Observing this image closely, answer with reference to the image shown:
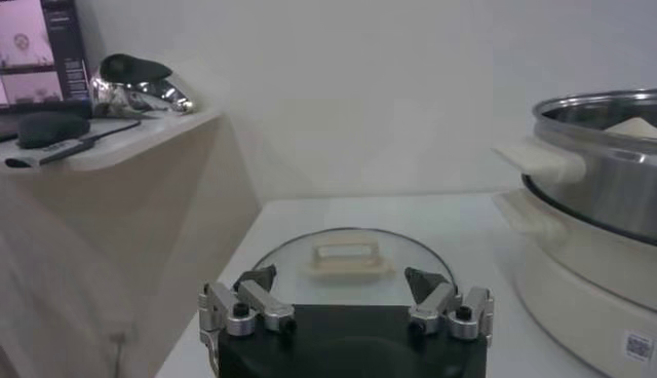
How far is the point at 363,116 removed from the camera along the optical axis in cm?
65.5

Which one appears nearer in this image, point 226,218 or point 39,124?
point 39,124

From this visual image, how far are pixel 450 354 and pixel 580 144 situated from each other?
22.7 cm

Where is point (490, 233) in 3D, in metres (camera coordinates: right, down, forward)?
(0.256, 0.069, 0.539)

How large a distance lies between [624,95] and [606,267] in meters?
0.244

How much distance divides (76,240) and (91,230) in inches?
2.42

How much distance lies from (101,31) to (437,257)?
2.439 ft

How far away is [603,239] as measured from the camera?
0.267 meters

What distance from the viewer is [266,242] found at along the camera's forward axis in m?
0.567

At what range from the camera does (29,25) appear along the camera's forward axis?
0.639 m

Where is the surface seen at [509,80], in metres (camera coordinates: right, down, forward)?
(0.321, -0.196, 0.599)

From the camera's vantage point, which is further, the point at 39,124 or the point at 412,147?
the point at 412,147

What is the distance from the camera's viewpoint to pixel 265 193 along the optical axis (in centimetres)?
74.3

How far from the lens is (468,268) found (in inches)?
18.23

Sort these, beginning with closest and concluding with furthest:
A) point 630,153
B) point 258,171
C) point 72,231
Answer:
point 630,153 < point 258,171 < point 72,231

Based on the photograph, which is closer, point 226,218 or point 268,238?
point 268,238

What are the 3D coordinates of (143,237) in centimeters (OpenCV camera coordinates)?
(-46.1, 11.7, 82.8)

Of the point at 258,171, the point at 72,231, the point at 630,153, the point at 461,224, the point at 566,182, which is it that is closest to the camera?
the point at 630,153

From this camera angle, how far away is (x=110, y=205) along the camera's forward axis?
80.2 centimetres

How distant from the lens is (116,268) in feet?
2.874

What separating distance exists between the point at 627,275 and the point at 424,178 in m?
0.440

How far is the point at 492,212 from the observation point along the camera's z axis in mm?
598

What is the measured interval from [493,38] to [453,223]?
0.325 m
